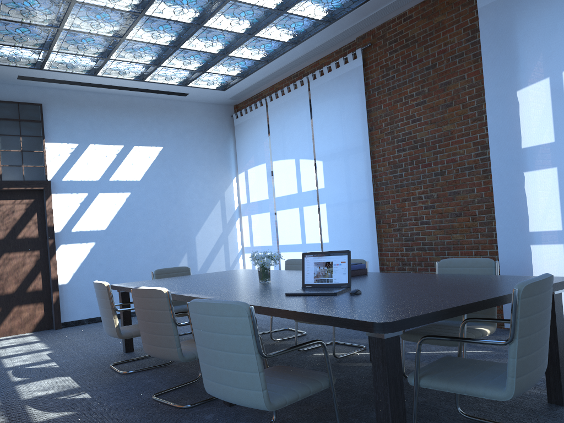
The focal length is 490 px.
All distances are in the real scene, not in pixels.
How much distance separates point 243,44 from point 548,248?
4.81 meters

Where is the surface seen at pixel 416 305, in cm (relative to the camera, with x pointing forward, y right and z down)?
(256, 71, 39)

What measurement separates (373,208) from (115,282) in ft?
15.4

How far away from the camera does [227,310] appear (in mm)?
2470

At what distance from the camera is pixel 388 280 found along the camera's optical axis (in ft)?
12.7

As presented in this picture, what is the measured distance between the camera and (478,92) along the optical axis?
18.1 ft

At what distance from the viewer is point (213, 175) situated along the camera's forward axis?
9773mm

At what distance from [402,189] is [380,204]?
17.4 inches

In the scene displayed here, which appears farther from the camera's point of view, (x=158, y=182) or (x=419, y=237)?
(x=158, y=182)

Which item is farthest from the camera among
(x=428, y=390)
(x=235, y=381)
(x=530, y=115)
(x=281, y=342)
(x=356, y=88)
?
(x=356, y=88)

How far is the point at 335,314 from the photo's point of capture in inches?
97.4

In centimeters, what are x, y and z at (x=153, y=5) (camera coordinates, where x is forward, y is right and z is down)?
(566, -149, -262)

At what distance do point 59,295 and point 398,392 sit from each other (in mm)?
7072

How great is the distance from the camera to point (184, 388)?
13.7 ft

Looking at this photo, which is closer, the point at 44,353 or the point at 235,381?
the point at 235,381

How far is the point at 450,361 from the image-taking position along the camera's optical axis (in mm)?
2921

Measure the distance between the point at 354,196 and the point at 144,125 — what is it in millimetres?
4312

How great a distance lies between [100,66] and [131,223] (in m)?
2.75

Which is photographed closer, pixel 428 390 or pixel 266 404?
pixel 266 404

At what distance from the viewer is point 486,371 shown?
8.74 ft

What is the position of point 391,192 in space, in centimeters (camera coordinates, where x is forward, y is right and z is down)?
(668, 150, -53)

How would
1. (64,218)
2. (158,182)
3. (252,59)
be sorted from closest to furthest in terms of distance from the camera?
(252,59), (64,218), (158,182)

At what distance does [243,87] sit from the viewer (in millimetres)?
8938
